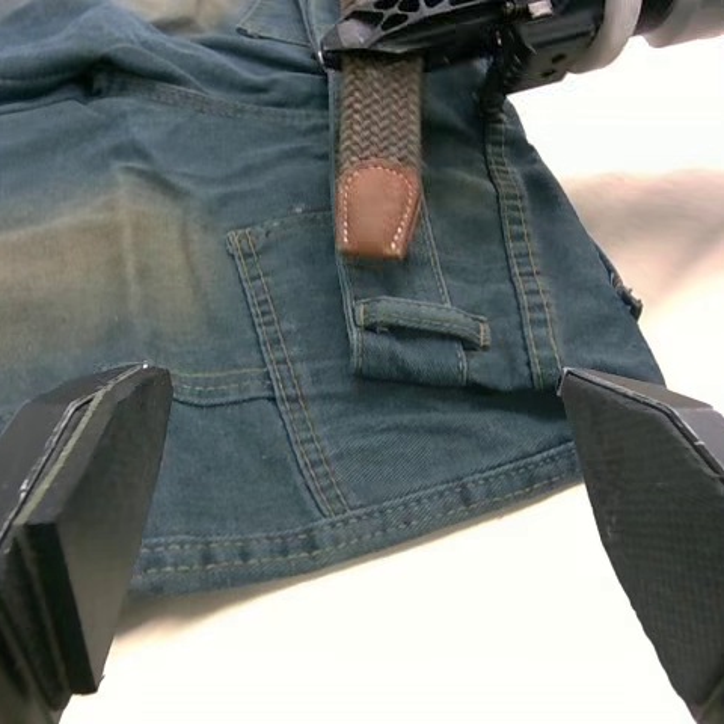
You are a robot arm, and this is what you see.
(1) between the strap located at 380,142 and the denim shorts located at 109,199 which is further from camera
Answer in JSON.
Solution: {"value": "denim shorts"}
